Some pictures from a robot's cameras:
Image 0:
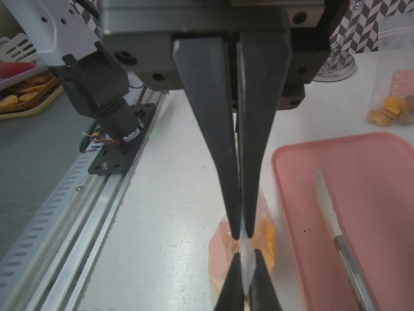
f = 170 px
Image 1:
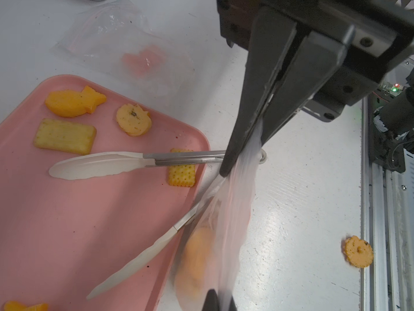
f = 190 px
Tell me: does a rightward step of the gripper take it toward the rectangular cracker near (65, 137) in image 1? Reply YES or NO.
NO.

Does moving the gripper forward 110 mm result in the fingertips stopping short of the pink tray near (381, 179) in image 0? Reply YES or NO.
YES.

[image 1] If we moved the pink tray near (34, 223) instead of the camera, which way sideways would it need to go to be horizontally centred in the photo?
right

